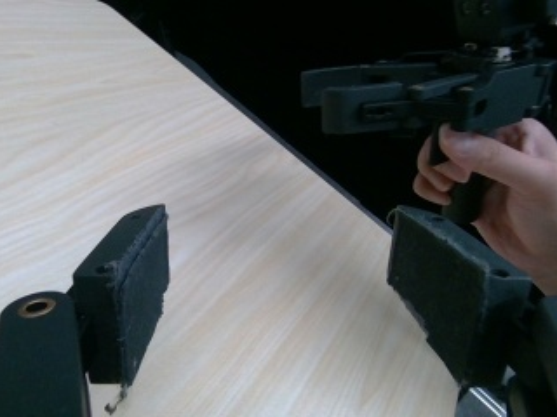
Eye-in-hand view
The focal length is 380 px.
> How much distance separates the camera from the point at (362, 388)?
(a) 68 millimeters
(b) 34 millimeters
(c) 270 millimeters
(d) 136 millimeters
c
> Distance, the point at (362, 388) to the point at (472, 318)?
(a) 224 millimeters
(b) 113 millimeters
a
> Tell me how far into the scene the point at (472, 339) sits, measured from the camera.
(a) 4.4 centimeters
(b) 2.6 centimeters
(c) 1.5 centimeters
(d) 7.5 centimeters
d
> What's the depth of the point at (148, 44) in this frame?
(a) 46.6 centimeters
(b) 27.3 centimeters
a
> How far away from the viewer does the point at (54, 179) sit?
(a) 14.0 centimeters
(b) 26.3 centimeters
b
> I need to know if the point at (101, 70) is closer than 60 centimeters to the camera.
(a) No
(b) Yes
b
